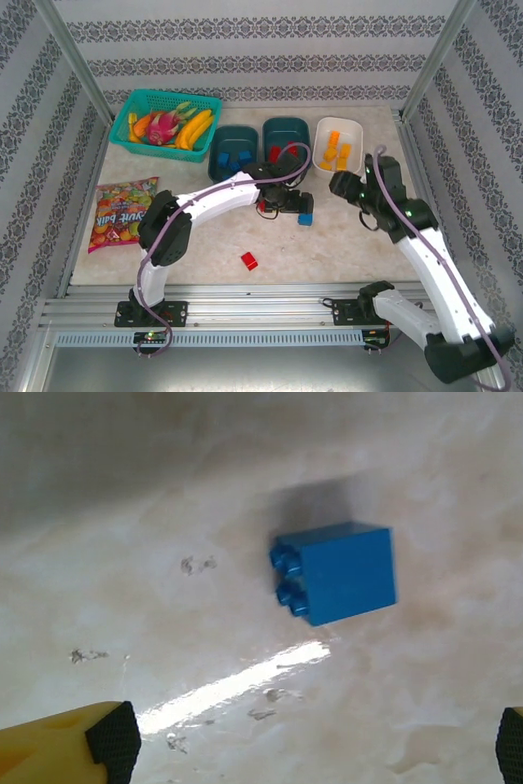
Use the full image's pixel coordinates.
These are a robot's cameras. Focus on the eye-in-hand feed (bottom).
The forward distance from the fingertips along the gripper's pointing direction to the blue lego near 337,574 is 2.9 in.
